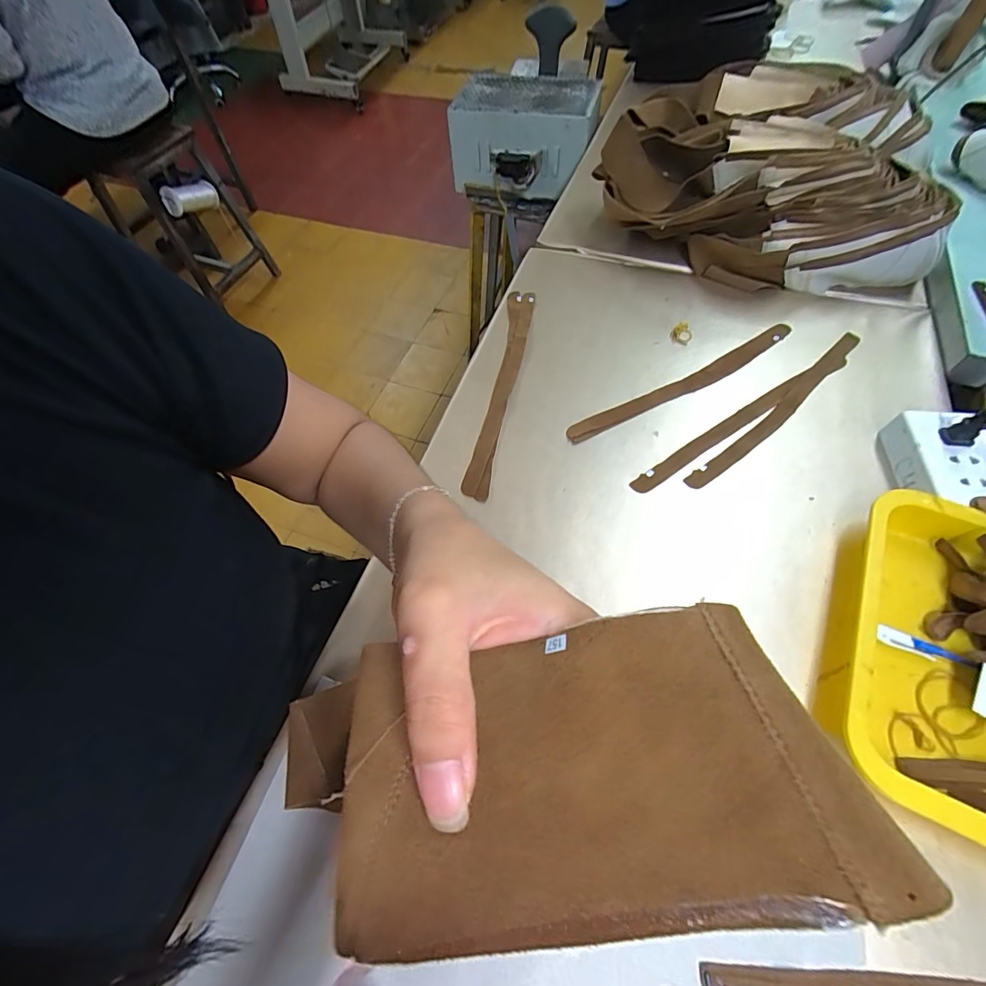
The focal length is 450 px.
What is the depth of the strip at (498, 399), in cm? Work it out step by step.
Opposite edges: (524, 292), (474, 500)
Physical size ≈ 25.4 cm
Apparent size = √((524 - 474)² + (500 - 292)²) = 214 px
Depth = focal length · physical size / apparent size = 450 · 25.4 / 214 = 53.4 cm
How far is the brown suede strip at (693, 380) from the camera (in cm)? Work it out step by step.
Opposite edges: (569, 440), (791, 330)
Physical size ≈ 28.8 cm
Apparent size = √((791 - 569)² + (440 - 330)²) = 248 px
Depth = focal length · physical size / apparent size = 450 · 28.8 / 248 = 52.3 cm
